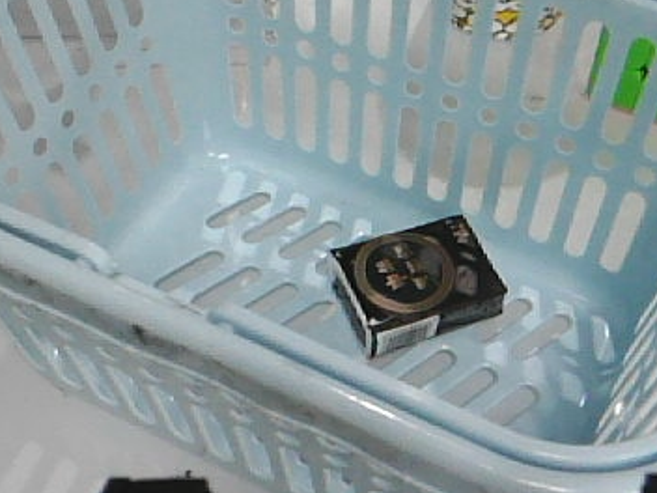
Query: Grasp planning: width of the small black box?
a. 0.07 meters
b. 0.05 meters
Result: a.
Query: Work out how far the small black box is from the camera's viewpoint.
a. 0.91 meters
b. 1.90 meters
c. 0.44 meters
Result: c.
